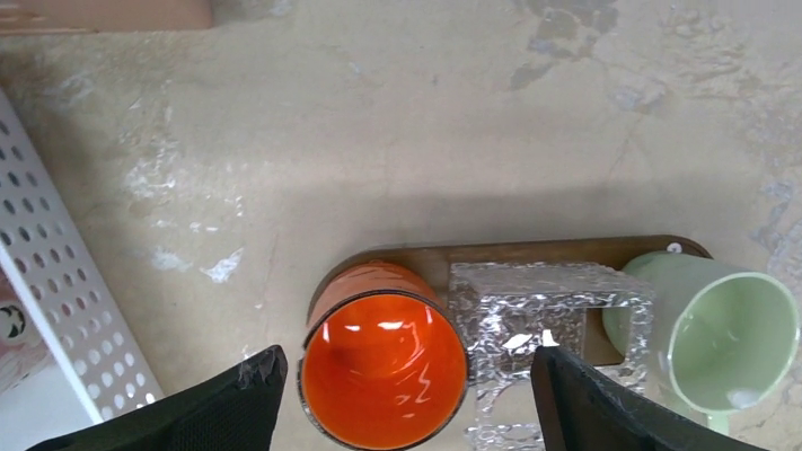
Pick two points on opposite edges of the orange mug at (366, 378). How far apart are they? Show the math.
Actual span: about 9.1 cm
Edge pixels: (322, 432), (436, 296)
Apparent span = sqrt((436 - 322)^2 + (432 - 296)^2) = 177 px
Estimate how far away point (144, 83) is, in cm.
29.6
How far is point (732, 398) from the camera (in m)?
0.29
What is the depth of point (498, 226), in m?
0.36
